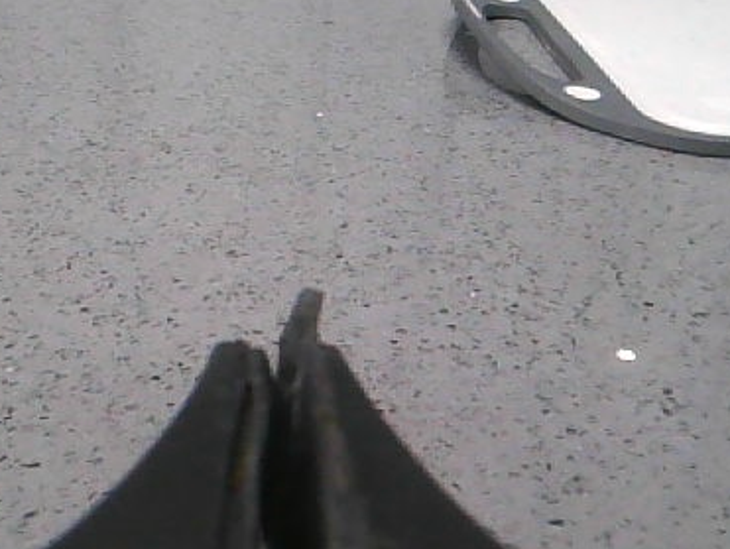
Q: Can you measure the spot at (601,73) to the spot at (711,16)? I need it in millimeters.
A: 133
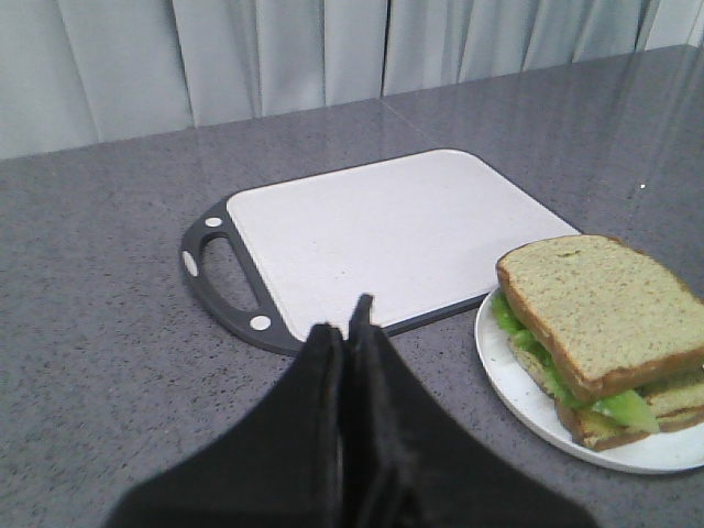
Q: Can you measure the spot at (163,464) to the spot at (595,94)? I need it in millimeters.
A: 784
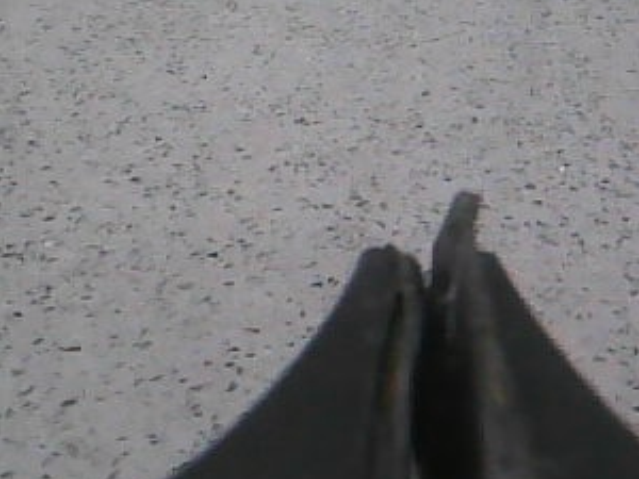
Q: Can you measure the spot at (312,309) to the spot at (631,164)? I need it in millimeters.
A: 105
